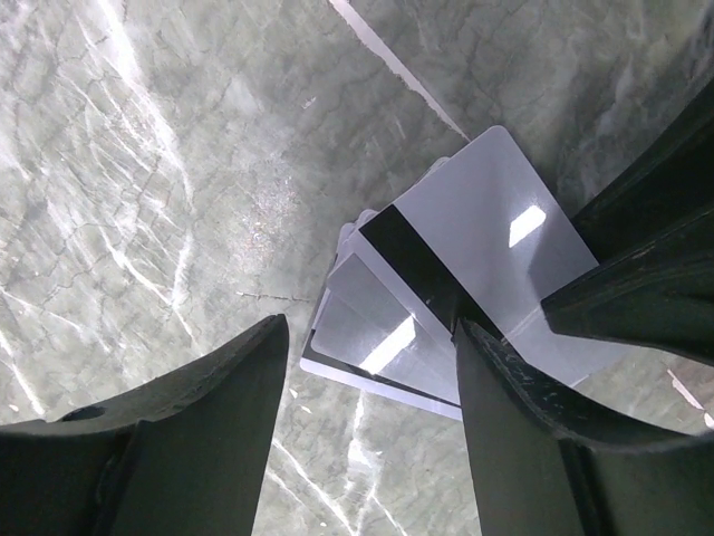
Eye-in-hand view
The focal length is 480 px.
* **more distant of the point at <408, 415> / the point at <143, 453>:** The point at <408, 415>
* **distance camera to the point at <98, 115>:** 146 mm
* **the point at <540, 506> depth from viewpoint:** 65 mm
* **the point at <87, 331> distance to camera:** 182 mm
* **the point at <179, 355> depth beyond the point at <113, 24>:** 48 mm
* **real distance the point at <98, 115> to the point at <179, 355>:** 86 mm
